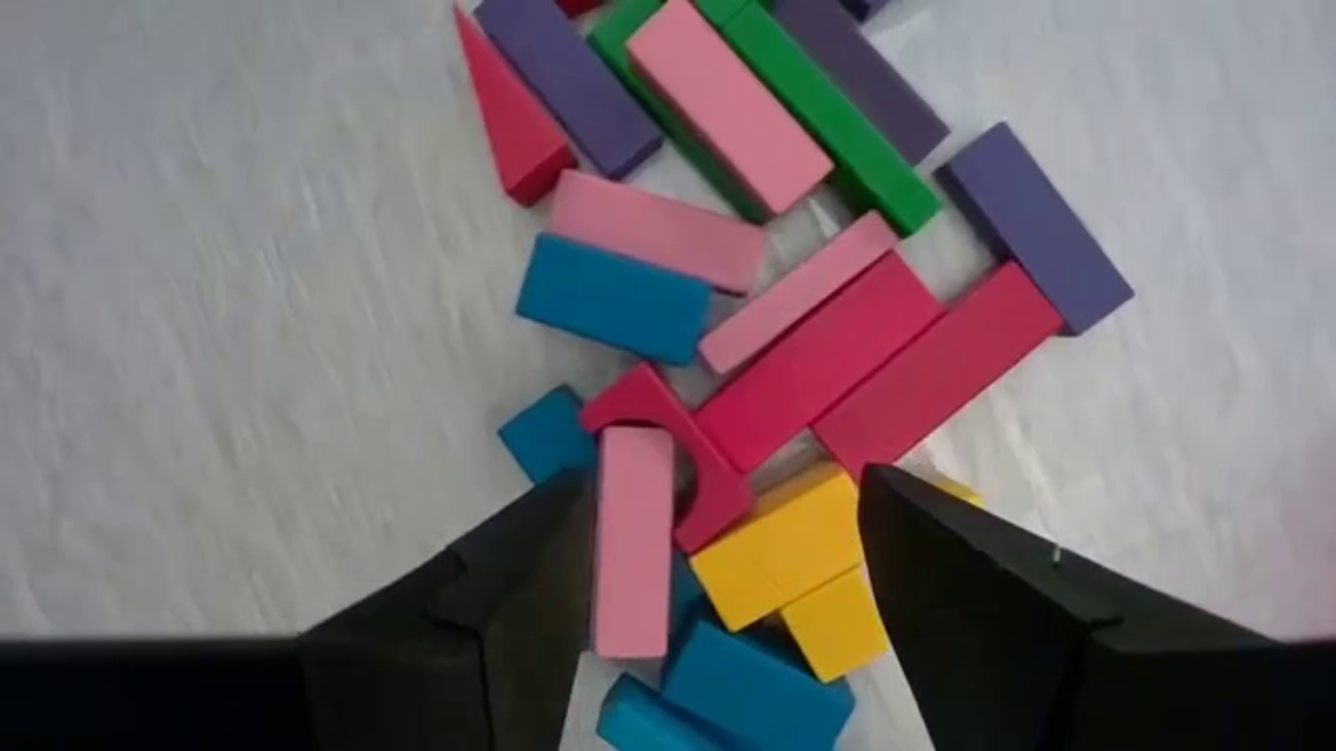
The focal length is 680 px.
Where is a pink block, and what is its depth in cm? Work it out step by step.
Location: (633, 537)
Opposite edges: (628, 657), (639, 428)
Apparent size = √((639 - 628)² + (657 - 428)²) = 229 px
True size ≈ 7.5 cm
Distance from the camera = focal length × true size / apparent size = 680 × 7.5 / 229 = 22.3 cm
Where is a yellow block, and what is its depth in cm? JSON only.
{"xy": [783, 547], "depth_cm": 22.4}
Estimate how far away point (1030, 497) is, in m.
0.251
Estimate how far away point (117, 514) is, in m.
0.264
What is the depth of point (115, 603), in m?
0.266
